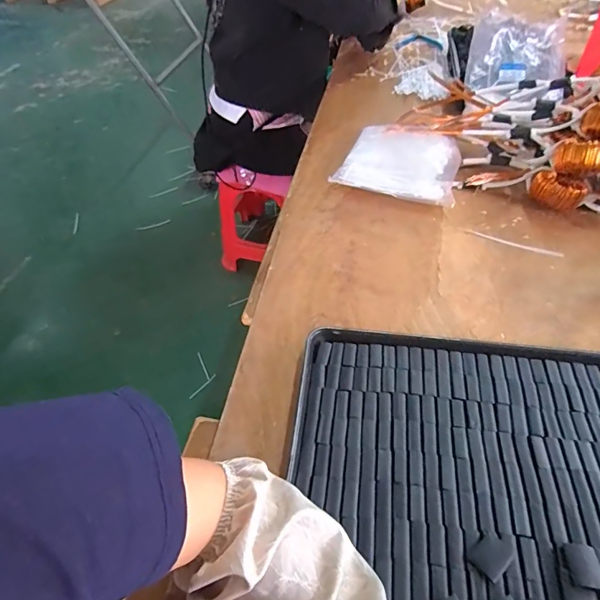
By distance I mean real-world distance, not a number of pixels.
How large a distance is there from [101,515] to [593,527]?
39.7 centimetres

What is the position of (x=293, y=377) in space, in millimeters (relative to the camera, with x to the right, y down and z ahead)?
(-7, 91, 484)

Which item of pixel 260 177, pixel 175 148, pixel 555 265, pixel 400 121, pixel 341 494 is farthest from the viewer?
pixel 175 148

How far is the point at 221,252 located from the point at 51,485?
1.603 metres

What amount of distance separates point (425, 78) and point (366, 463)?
3.201ft

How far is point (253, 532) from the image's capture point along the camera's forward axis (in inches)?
11.43

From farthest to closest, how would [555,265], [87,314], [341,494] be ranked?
1. [87,314]
2. [555,265]
3. [341,494]

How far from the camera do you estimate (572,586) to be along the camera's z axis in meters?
0.331

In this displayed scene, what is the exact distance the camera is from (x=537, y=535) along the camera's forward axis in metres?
0.359

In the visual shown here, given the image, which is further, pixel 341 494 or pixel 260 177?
pixel 260 177

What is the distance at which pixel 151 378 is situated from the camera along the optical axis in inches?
70.83

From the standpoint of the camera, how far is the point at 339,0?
3.221 ft

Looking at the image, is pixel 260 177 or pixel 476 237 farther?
pixel 260 177

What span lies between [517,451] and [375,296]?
249 mm

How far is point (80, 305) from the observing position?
66.31 inches

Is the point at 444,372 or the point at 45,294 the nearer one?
the point at 444,372

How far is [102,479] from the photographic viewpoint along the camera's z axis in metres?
0.218

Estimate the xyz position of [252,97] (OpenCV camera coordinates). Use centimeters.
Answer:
(-13.9, -59.7, 122.1)

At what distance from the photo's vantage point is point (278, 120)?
3.920 feet

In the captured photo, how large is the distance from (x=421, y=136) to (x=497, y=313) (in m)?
0.400

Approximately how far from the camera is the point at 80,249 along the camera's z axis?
1.818 m

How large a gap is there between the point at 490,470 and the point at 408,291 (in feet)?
0.820

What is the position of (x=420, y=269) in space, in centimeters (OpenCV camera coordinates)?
(17.4, -4.4, 59.9)
